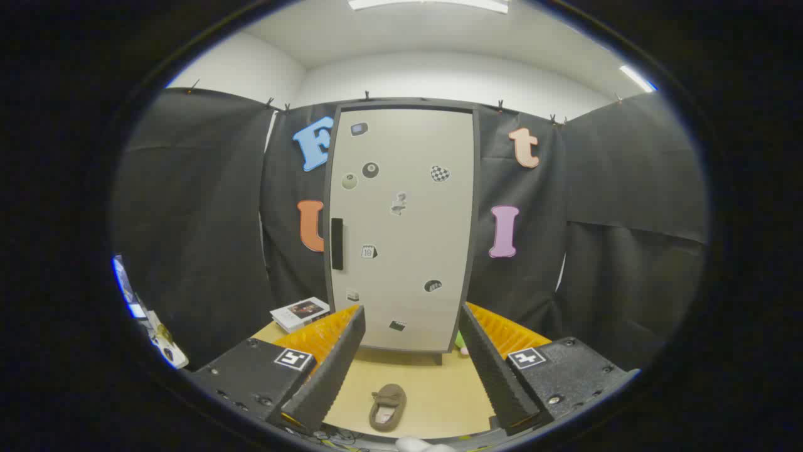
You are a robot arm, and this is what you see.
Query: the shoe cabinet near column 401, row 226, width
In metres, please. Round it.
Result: 0.36 m.
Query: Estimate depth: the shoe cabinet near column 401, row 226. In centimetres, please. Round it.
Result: 50 cm.
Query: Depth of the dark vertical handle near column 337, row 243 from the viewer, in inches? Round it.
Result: 20 in.
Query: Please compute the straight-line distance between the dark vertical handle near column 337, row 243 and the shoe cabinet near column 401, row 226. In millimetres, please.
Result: 177 mm.
